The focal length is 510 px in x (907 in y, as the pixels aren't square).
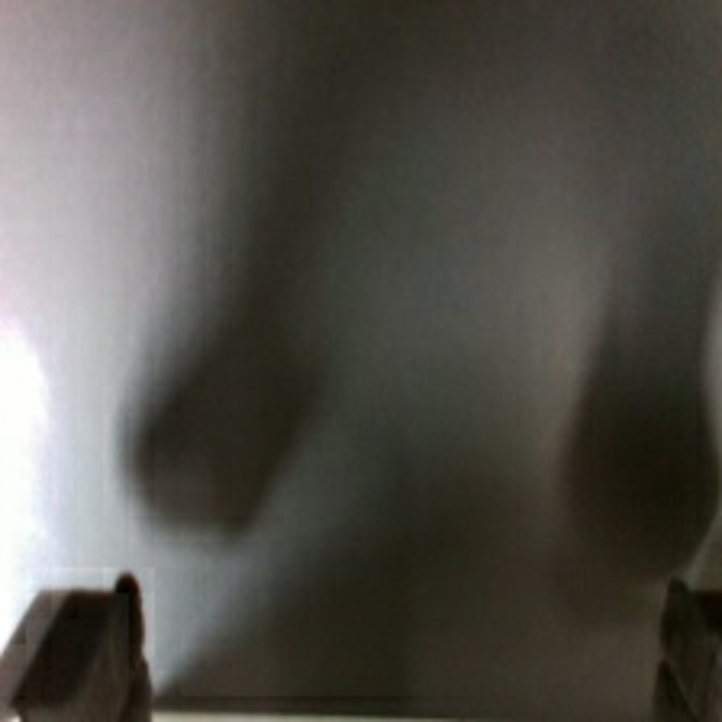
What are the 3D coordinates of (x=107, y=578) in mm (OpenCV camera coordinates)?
(-45, 22, 89)

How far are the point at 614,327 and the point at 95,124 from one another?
0.070 m

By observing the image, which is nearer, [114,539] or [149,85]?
[149,85]

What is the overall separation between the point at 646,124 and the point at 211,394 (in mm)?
62

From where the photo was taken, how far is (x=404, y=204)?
0.216 ft

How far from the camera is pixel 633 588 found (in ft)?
0.293

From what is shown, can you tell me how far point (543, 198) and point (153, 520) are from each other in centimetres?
6.8

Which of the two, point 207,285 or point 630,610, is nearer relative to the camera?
point 207,285

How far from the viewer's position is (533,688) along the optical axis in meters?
0.099

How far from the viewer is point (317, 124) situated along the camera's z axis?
0.204 ft

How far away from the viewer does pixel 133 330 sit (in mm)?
73

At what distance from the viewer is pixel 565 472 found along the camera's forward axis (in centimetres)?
8.1

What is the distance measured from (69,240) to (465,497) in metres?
0.062

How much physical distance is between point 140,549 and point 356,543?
0.123 feet

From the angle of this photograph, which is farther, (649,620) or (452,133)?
(649,620)

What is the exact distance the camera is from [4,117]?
6.3cm

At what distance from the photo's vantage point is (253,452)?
81 mm

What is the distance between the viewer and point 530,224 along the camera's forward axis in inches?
2.61

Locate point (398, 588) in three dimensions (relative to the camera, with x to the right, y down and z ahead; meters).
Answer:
(0.006, 0.023, 0.090)

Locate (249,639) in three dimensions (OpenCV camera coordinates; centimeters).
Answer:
(-2.2, 3.0, 9.6)
